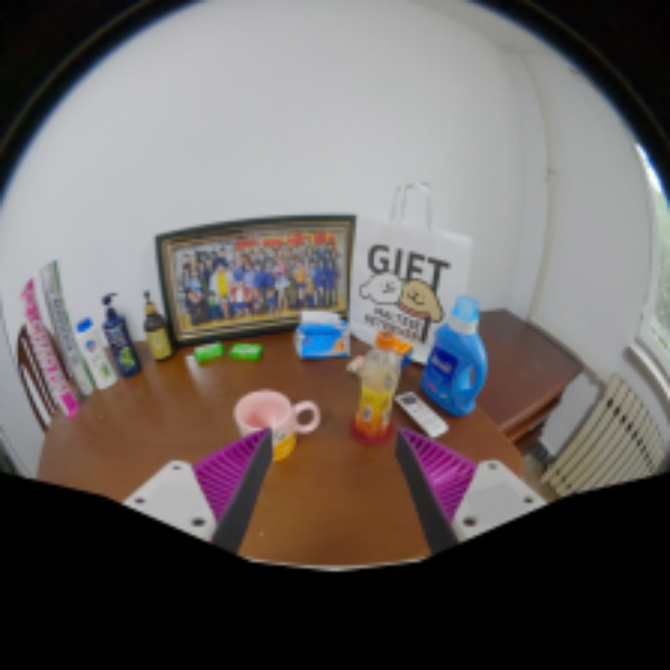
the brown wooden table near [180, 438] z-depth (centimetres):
43.1
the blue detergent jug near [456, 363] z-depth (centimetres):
49.1
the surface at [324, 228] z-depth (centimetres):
76.8
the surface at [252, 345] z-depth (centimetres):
70.2
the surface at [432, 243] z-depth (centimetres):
54.9
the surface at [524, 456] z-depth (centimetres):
114.1
